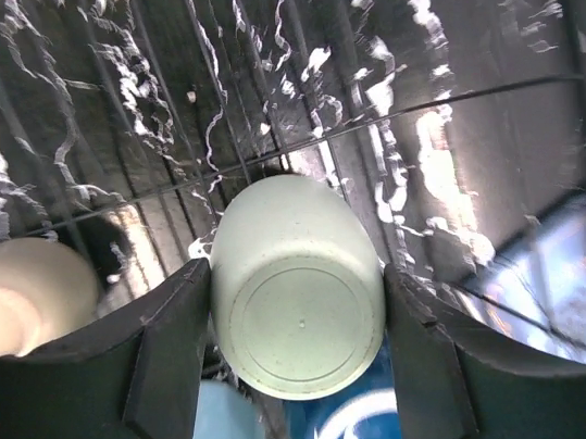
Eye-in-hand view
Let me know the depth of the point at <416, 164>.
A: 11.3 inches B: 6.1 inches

A: 11.3 inches

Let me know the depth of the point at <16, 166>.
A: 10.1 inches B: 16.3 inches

A: 10.1 inches

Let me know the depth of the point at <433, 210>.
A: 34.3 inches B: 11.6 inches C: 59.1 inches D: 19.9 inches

B: 11.6 inches

